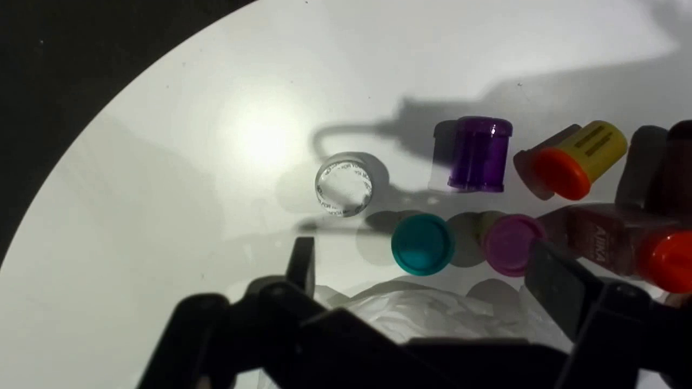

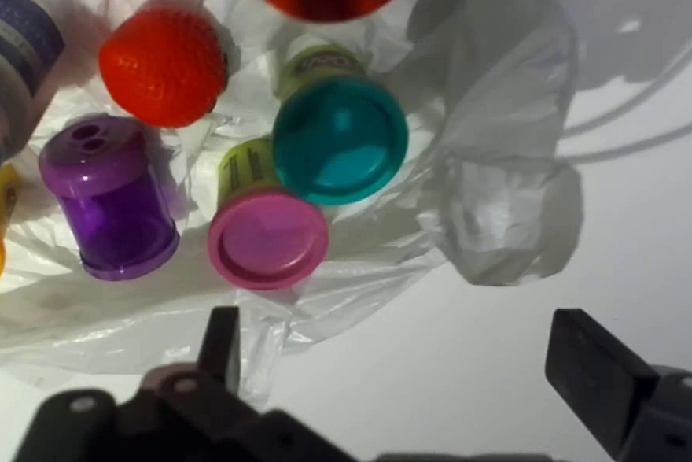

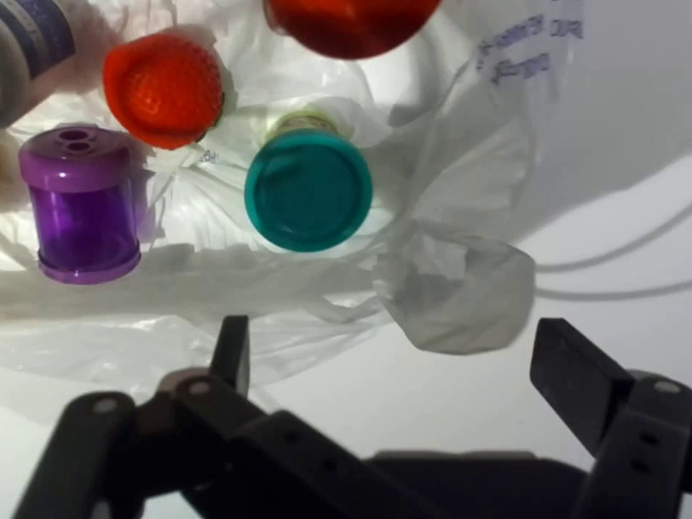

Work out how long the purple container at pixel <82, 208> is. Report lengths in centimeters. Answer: about 7 cm
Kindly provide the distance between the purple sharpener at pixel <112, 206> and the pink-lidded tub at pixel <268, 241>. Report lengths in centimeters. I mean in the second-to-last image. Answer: about 7 cm
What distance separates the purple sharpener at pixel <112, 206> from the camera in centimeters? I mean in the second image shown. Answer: about 24 cm
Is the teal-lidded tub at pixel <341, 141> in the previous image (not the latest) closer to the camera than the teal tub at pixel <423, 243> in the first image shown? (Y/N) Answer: Y
